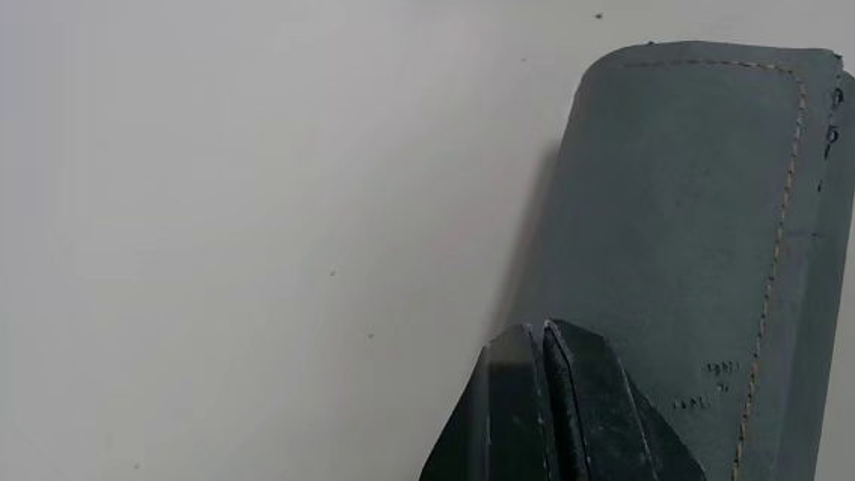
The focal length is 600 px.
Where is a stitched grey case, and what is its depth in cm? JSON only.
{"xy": [691, 238], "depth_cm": 9.9}
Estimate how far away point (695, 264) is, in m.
0.096
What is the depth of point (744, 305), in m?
0.091
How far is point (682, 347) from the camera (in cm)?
9.1
